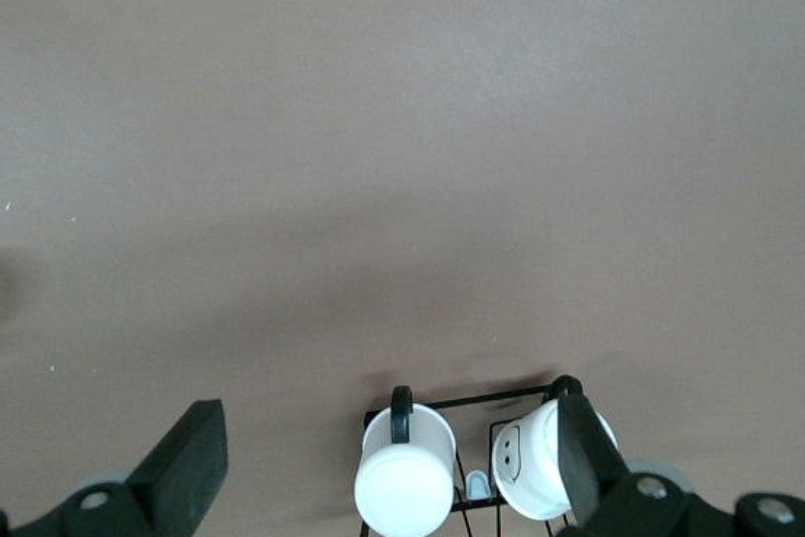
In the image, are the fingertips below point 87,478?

no

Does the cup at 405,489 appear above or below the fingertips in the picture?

below

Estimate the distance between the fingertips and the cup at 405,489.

14.6 inches

